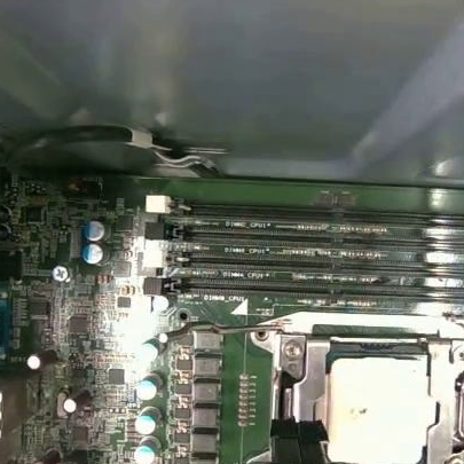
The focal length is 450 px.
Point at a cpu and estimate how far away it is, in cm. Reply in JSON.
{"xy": [378, 406], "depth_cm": 18.2}
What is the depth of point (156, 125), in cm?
13.3
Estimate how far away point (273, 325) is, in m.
0.186
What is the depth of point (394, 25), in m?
0.072
